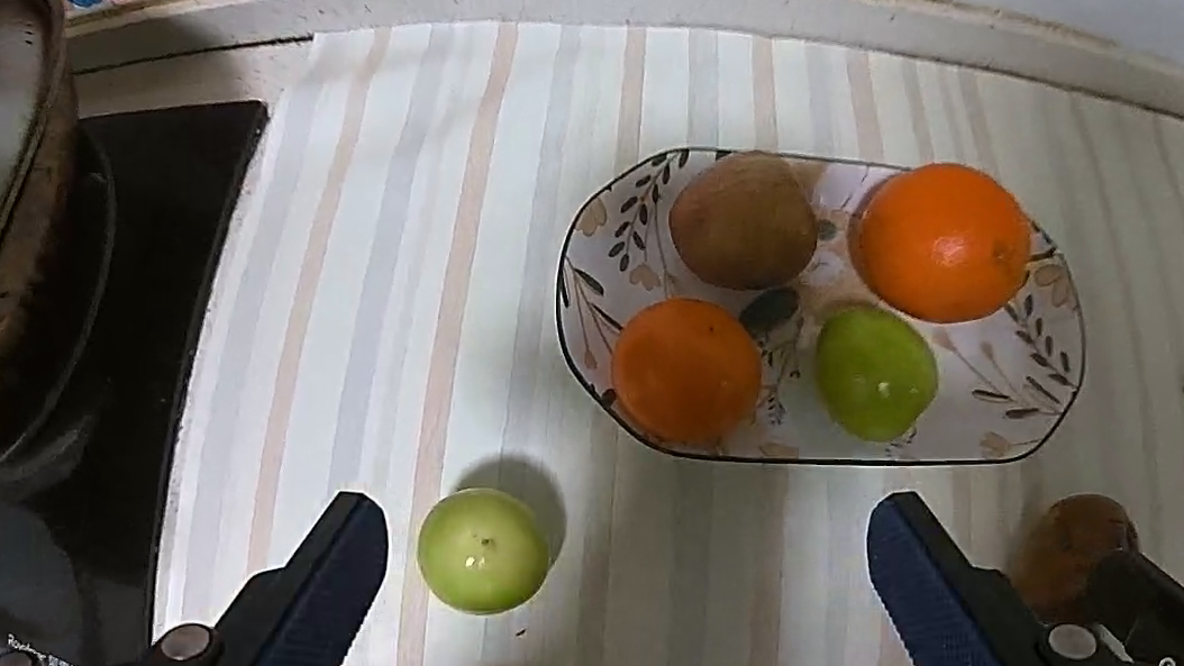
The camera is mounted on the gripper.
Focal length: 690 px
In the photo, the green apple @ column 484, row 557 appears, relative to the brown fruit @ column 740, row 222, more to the left.
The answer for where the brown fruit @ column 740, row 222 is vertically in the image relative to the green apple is up.
